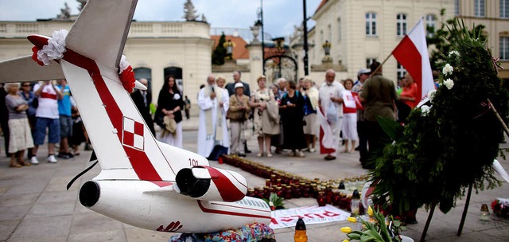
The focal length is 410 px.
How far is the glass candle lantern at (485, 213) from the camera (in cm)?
450.0
